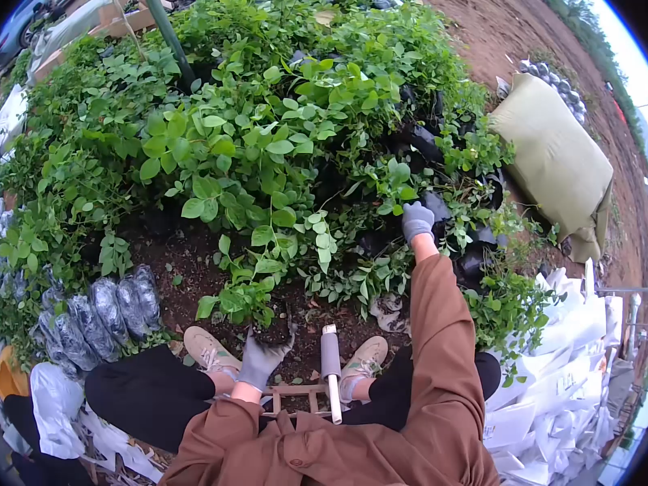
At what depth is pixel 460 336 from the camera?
0.306 metres

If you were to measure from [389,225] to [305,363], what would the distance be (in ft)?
1.530

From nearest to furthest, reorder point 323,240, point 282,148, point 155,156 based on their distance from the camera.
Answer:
point 155,156 → point 282,148 → point 323,240

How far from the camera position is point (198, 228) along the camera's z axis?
0.713 meters

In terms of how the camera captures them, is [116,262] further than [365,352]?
No

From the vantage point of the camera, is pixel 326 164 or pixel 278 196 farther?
pixel 326 164

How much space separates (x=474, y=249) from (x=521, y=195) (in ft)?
2.472

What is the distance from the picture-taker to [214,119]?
309 millimetres

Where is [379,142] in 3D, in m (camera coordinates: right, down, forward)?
(0.158, -0.285, 0.653)

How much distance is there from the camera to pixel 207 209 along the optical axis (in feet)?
1.330

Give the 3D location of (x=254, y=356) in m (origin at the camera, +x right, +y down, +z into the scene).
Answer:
(-0.138, 0.227, 0.446)

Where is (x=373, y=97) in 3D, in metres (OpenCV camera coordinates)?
(0.097, -0.280, 0.413)

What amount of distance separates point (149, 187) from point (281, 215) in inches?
17.37

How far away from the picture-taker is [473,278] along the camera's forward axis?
66.3 cm

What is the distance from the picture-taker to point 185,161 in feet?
1.331

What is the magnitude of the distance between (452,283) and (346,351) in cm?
44.1

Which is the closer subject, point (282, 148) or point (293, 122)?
point (282, 148)

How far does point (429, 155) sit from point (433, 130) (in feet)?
0.356

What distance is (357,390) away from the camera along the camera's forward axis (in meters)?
0.566

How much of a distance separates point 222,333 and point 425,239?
1.932 feet

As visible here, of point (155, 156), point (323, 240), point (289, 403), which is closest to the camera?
point (155, 156)

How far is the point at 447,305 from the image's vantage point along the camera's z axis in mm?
347

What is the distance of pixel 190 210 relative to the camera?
0.370 m
